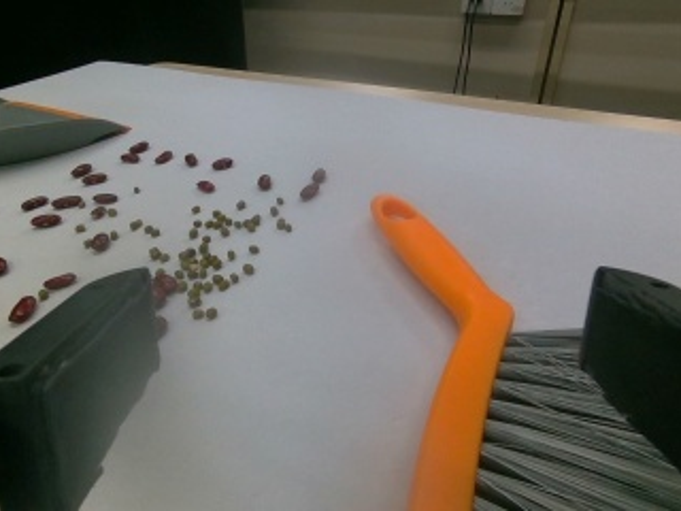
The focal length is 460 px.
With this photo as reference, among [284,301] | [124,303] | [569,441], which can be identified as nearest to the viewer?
[124,303]

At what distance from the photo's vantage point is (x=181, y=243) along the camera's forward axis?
0.25 meters

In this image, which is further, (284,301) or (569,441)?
(284,301)

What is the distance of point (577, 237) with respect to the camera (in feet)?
0.80

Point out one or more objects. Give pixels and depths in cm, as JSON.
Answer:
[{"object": "grey bristles", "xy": [567, 448], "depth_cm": 11.7}]

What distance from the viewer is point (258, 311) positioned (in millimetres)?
200

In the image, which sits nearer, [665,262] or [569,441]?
[569,441]

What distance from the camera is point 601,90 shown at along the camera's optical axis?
1.29 m

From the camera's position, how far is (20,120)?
418 millimetres

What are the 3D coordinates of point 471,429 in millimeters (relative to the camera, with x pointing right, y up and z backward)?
(39, -51, -138)

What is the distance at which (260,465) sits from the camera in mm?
143

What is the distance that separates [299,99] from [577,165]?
26.0 centimetres

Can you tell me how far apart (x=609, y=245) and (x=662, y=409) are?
19.4cm

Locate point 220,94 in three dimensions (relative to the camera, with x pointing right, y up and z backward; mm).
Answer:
(-124, 165, -471)

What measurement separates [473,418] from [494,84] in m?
1.42

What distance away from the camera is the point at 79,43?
0.87 m

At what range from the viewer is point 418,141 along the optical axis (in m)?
0.35

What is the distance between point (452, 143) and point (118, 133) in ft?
0.91
